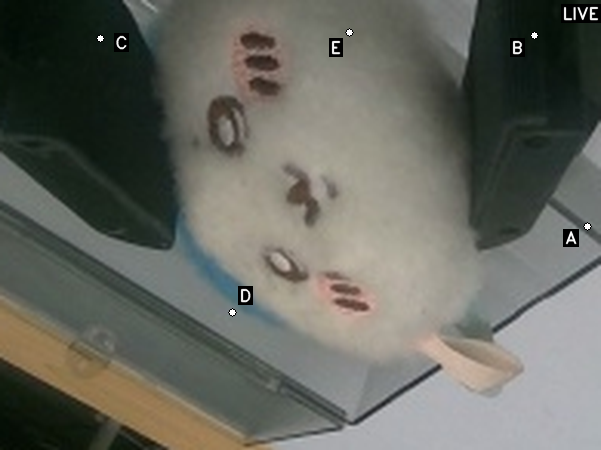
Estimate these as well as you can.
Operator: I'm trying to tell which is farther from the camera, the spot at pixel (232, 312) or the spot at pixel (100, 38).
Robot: the spot at pixel (232, 312)
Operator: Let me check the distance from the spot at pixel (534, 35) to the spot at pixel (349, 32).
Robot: 1.0 inches
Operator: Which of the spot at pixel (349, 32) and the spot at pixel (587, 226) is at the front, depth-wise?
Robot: the spot at pixel (349, 32)
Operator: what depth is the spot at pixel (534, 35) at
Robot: 2.5 inches
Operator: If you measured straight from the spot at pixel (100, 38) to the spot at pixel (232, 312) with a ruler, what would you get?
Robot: 6.7 inches
